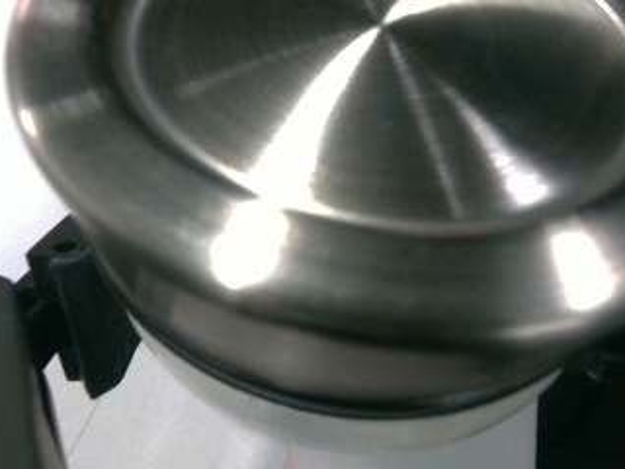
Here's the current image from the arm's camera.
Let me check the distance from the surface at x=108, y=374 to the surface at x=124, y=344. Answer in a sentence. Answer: The vector from the surface at x=108, y=374 to the surface at x=124, y=344 has a length of 0.6 centimetres.
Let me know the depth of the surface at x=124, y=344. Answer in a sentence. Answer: Relative to the camera, the surface at x=124, y=344 sits at a depth of 8.8 centimetres.
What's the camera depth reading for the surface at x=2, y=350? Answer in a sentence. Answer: The surface at x=2, y=350 appears at a camera distance of 6.1 centimetres.
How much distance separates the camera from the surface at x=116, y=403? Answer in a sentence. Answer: The camera is separated from the surface at x=116, y=403 by 19.6 centimetres.
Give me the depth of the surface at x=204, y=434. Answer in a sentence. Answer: Relative to the camera, the surface at x=204, y=434 sits at a depth of 19.2 centimetres.
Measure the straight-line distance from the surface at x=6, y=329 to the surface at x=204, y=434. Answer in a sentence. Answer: The surface at x=6, y=329 and the surface at x=204, y=434 sit about 14.9 centimetres from each other.
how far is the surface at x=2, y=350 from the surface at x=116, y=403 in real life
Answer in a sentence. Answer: The segment joining the surface at x=116, y=403 and the surface at x=2, y=350 has a length of 15.5 centimetres.
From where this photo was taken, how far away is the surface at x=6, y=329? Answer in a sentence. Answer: Judging by eye, the surface at x=6, y=329 is 6.5 centimetres from the camera.
